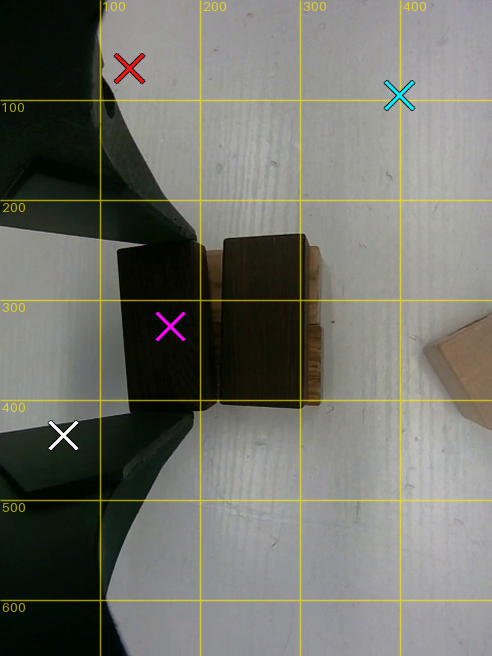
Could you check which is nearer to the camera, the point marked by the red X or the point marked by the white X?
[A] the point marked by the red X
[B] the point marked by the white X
B
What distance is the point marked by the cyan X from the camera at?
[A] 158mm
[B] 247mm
A
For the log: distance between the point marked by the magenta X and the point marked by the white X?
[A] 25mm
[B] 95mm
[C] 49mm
C
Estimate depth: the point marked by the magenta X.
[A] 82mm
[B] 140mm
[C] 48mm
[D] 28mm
B
